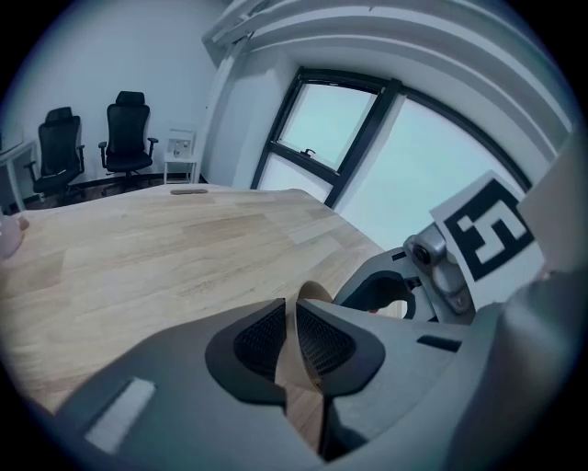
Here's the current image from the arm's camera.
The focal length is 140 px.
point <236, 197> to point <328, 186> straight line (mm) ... 853
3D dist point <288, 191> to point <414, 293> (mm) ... 718
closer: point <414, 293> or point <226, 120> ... point <414, 293>
